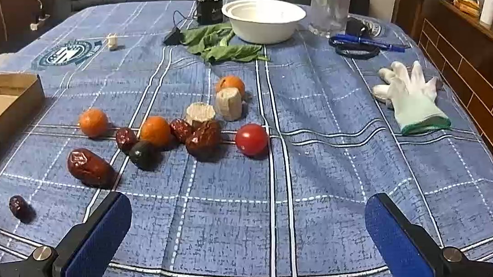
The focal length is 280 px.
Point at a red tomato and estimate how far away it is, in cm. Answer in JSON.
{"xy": [252, 139], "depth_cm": 24.8}
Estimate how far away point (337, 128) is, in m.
0.29
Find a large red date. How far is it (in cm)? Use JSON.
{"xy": [89, 167], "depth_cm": 21.0}
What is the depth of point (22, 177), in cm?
21.4
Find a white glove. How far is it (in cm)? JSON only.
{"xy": [411, 92], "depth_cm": 30.7}
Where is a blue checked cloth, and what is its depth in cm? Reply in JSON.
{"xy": [293, 218], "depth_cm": 20.2}
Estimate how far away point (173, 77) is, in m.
0.37
